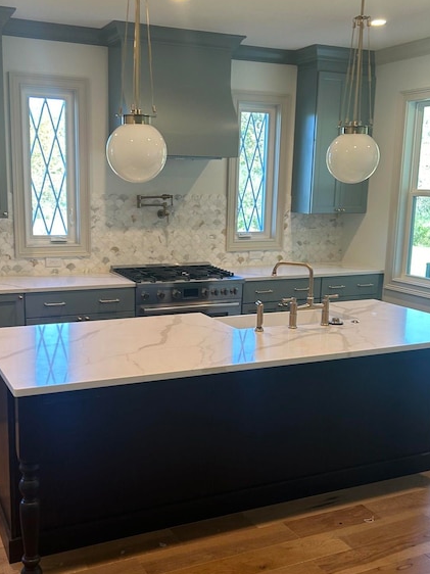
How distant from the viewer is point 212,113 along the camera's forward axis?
189 inches

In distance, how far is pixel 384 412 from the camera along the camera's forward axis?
335cm

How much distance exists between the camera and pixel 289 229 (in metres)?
5.74

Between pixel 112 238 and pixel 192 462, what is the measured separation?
8.25ft

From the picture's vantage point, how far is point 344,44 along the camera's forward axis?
5174mm

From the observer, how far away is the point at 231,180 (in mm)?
5375

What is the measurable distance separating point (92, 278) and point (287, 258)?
1897mm

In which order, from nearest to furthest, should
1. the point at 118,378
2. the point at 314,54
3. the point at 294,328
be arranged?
the point at 118,378 < the point at 294,328 < the point at 314,54

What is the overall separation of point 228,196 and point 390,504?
2.95 metres

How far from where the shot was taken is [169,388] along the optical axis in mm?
2695

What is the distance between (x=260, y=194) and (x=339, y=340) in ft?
9.46

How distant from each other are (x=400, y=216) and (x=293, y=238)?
36.6 inches

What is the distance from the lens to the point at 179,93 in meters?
4.69

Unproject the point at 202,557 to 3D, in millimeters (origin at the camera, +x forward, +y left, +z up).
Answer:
(2687, 52, -1149)

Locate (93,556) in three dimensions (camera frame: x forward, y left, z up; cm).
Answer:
(265, 51, -114)

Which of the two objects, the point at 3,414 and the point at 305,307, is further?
the point at 305,307

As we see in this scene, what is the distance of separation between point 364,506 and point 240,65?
11.8 feet

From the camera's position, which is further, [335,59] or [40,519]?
[335,59]

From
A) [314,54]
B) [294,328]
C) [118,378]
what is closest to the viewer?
[118,378]

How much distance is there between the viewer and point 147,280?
4517mm

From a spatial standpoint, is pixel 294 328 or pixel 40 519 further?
pixel 294 328

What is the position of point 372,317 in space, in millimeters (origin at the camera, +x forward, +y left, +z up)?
(3495, -848, -164)

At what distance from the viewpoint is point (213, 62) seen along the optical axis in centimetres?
482
